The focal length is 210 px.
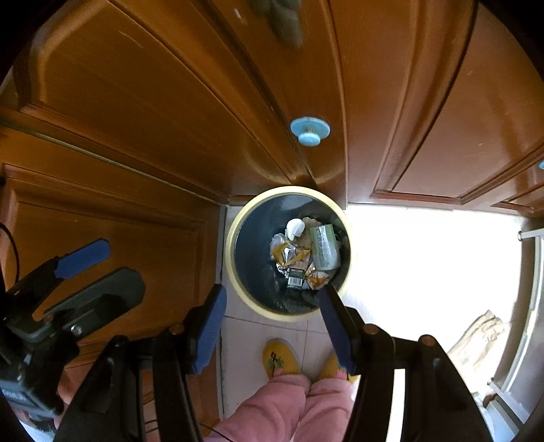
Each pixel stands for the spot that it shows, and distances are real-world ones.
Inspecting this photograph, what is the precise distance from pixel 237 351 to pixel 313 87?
2.376 feet

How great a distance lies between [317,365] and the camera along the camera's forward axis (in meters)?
0.536

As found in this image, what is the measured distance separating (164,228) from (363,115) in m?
0.426

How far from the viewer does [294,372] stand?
20.13 inches

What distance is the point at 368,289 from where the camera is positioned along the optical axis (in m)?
0.513

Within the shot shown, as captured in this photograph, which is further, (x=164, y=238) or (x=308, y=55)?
(x=164, y=238)

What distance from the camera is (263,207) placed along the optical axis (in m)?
0.410

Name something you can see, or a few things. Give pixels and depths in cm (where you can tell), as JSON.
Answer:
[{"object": "crumpled brown bag", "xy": [479, 343]}, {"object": "trash", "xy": [304, 253], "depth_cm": 50.4}]

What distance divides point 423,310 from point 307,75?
24.65 inches

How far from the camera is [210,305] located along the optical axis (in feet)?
0.316

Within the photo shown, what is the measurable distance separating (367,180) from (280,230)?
0.285m

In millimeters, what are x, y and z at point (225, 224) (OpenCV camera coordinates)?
(-149, -26, 650)

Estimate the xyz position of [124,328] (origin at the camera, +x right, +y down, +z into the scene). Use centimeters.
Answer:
(-28.5, 18.4, 29.5)

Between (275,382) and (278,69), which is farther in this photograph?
(275,382)

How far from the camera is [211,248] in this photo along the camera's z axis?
594 mm

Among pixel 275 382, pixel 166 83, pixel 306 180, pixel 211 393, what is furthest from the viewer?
pixel 211 393

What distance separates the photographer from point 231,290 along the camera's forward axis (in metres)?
0.642

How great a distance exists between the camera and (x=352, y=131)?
0.183 m
